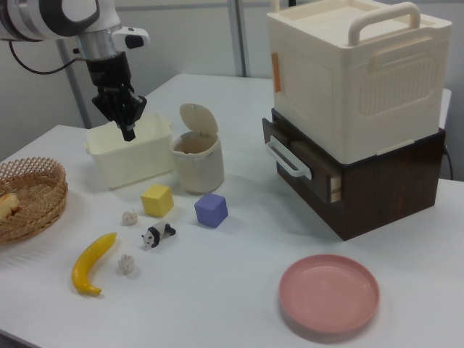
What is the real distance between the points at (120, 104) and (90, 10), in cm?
19.3
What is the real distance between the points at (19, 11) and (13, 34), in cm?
5.9
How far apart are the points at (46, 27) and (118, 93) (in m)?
0.195
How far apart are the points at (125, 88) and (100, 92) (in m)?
0.071
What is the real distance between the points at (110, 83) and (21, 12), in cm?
19.0
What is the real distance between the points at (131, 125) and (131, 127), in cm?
0.7
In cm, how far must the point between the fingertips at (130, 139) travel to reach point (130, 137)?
1.6
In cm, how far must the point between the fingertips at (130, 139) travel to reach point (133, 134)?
1.8
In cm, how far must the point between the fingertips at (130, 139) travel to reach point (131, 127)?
3.0
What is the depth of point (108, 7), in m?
0.773
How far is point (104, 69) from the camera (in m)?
0.809
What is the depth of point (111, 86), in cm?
82.7
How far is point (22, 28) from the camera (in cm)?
70.7
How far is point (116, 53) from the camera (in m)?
0.816
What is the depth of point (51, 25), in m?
0.682
